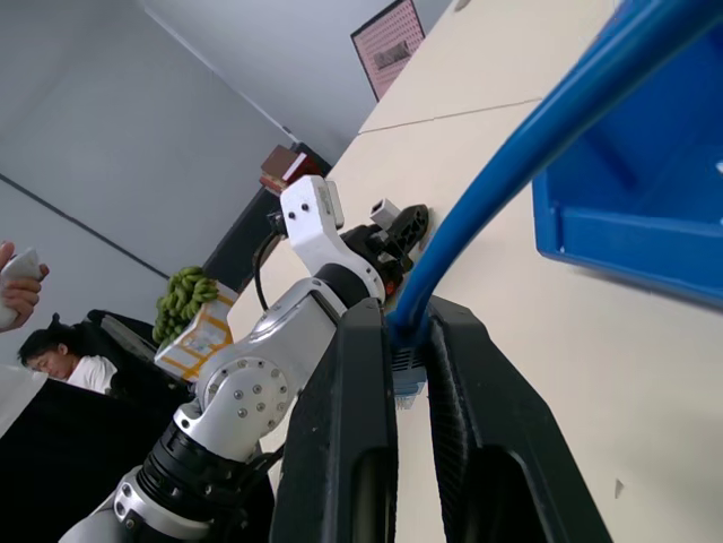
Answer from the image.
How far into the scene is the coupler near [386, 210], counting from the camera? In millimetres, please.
422 mm.

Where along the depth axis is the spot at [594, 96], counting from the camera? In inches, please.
2.0 in.

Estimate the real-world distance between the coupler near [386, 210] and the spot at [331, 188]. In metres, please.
0.089 m.

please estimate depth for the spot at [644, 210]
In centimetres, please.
22.4 cm.

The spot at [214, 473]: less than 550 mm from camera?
Yep.

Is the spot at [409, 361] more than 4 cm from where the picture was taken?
Yep.

